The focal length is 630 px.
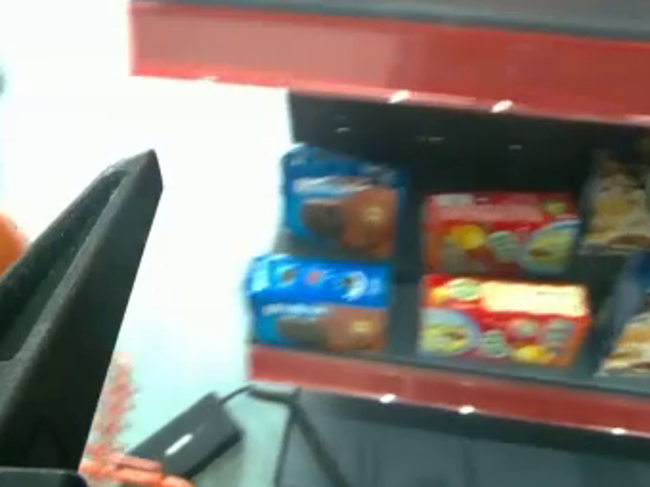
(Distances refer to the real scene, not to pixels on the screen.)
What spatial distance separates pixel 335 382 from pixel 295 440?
0.300 metres

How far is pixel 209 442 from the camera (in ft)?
3.010

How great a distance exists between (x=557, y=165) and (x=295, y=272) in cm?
28.9

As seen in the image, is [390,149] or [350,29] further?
[390,149]

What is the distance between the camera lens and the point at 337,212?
61.3 centimetres

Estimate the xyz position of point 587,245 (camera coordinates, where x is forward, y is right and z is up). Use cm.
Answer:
(60.7, 26.1, -0.2)

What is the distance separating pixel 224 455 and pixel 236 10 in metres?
0.755

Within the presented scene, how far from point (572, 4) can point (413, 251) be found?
38.3cm

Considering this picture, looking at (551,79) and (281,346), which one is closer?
(551,79)

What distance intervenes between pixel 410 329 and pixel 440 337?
4.2 centimetres

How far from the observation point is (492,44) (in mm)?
279

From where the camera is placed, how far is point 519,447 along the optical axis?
875 mm

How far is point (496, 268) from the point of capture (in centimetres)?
61.8

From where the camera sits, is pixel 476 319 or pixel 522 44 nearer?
pixel 522 44

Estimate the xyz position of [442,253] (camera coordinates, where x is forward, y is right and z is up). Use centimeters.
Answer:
(61.0, 11.6, -0.9)

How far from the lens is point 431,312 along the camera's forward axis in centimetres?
54.5

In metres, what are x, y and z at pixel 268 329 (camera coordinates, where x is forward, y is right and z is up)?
(0.580, -0.050, -0.078)

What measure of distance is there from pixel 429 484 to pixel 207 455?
31.3 centimetres

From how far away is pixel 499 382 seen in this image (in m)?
0.582

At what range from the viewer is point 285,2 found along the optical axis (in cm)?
28.7

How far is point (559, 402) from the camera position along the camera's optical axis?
58.1cm
